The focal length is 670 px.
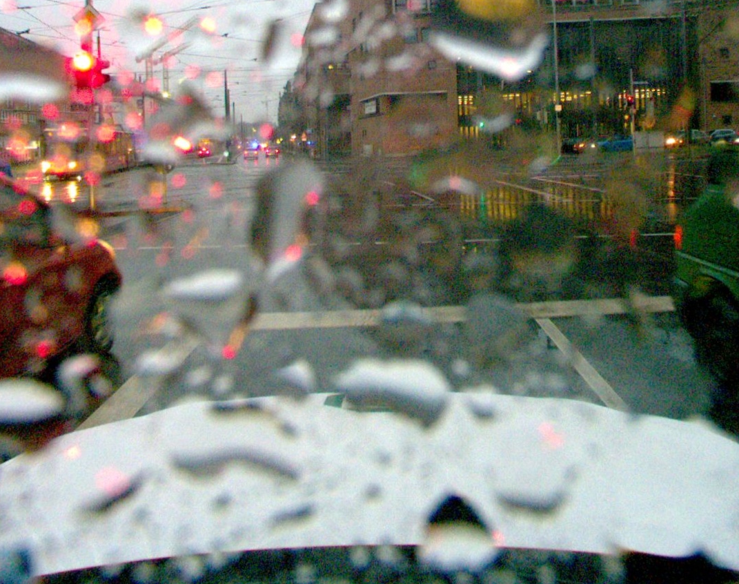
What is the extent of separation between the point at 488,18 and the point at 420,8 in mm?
7015

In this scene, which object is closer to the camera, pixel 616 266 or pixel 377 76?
pixel 616 266

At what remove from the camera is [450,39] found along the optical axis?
6445 centimetres

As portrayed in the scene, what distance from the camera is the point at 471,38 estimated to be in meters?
63.9

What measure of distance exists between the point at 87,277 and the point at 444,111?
64.8 metres

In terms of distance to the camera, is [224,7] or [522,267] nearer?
[522,267]

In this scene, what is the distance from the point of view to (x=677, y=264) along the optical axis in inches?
166

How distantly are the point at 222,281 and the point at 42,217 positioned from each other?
332cm

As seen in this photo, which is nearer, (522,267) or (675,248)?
(675,248)

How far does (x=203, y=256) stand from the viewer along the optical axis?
29.2 feet

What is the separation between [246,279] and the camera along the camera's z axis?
300 inches

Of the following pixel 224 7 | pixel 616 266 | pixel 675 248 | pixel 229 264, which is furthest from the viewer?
pixel 224 7

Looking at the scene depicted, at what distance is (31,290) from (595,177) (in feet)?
140

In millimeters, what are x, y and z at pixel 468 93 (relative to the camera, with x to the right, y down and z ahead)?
(10175, -19727, 65736)

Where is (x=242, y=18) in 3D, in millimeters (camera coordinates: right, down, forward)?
(-2505, -5231, 12360)

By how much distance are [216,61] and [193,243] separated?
4.54m

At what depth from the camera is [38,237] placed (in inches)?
170

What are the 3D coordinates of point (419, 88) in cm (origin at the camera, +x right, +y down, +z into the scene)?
(512, -2032, 6579)

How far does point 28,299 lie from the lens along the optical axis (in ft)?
13.2

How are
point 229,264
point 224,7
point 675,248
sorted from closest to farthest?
1. point 675,248
2. point 229,264
3. point 224,7

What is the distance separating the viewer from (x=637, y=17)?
62.7 metres

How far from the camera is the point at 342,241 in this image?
33.5 ft

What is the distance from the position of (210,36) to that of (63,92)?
2910 millimetres
